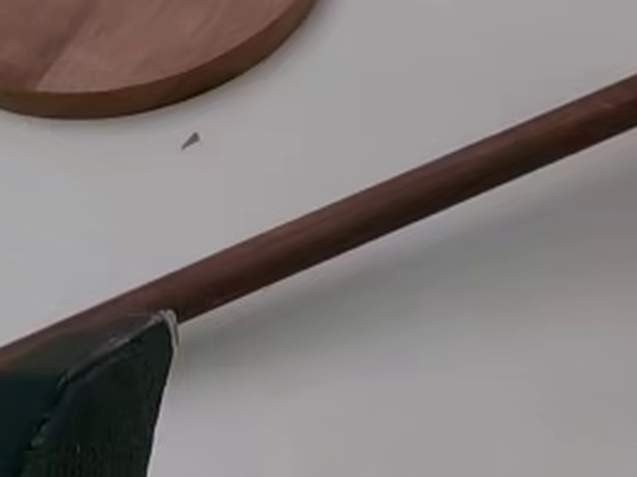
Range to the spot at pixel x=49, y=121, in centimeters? From the lens, the spot at pixel x=49, y=121 is about 28.8 centimeters away.
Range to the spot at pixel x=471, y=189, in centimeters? Looking through the camera, the spot at pixel x=471, y=189 is about 21.1 centimeters away.
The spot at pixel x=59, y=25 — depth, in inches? From the lens, the spot at pixel x=59, y=25 is about 11.7 inches away.
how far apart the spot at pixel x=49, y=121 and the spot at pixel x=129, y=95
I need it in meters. The Euclidean distance from the spot at pixel x=49, y=121 to the spot at pixel x=129, y=95 measures 0.026 meters.
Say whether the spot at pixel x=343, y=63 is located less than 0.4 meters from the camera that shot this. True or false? true
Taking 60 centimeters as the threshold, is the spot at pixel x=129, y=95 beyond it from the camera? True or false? false
